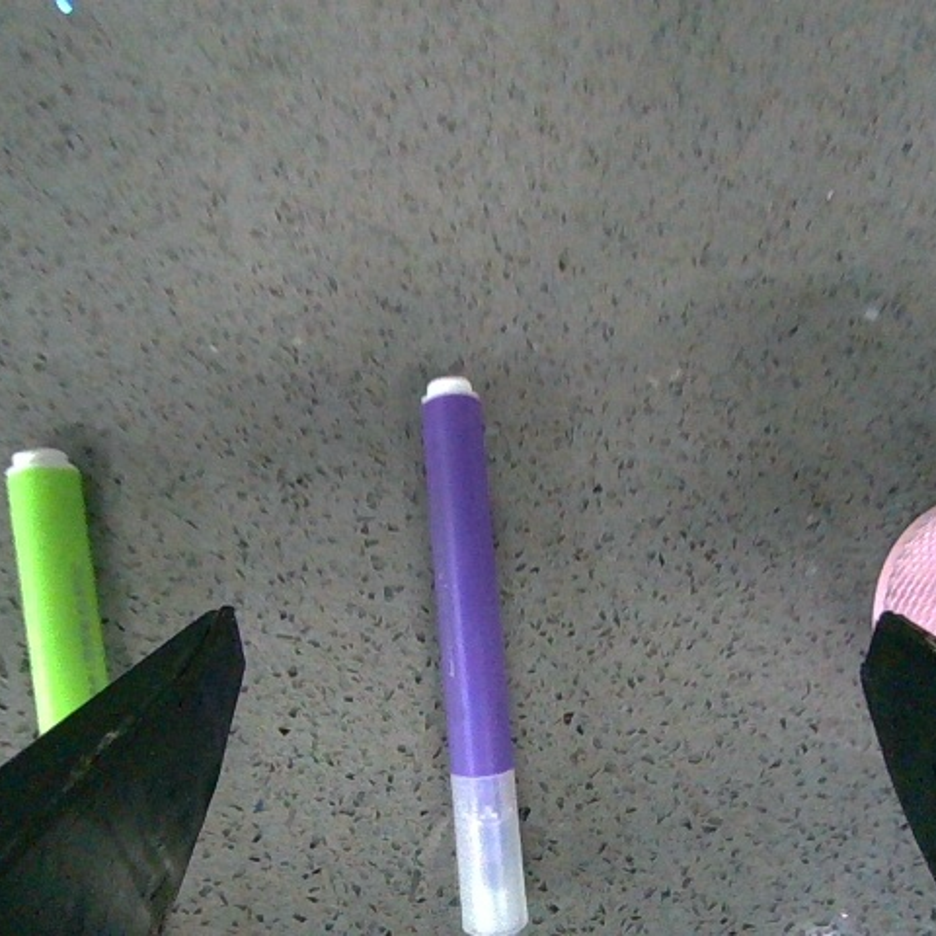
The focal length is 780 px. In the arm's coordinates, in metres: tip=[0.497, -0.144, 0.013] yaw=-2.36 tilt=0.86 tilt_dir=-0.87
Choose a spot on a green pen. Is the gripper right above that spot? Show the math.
Green pen: at (41, 478)
Where the gripper would land: (472, 689)
Error right in the image ~ -0.100 m
Error up in the image ~ 0.043 m
Image right, in the arm's axes = (cos(yaw), sin(yaw)) = (cos(-2.36), sin(-2.36)) = (-0.710, -0.704)
Image up, in the arm's axes = (-sin(yaw), cos(yaw)) = (0.704, -0.710)
Move = error right * image right + error up * image up = -0.100 * (-0.710, -0.704) + 0.043 * (0.704, -0.710) = (0.101, 0.040) m
New position = tip + move = (0.497, -0.144) + (0.101, 0.040) = (0.598, -0.104) m
Distance to move = sqrt(0.101**2 + 0.040**2) = 0.109 m
Lined up (within 0.02 m)? 0.109 >= 0.02, so no
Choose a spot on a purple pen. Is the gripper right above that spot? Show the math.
Purple pen: at (467, 589)
Where the gripper would land: (472, 689)
Error right in the image ~ -0.002 m
Error up in the image ~ 0.023 m
Image right, in the arm's axes = (cos(yaw), sin(yaw)) = (cos(-2.36), sin(-2.36)) = (-0.710, -0.704)
Image up, in the arm's axes = (-sin(yaw), cos(yaw)) = (0.704, -0.710)
Move = error right * image right + error up * image up = -0.002 * (-0.710, -0.704) + 0.023 * (0.704, -0.710) = (0.018, -0.015) m
New position = tip + move = (0.497, -0.144) + (0.018, -0.015) = (0.515, -0.159) m
Distance to move = sqrt(0.018**2 + (-0.015)**2) = 0.023 m
Lined up (within 0.02 m)? 0.023 >= 0.02, so no
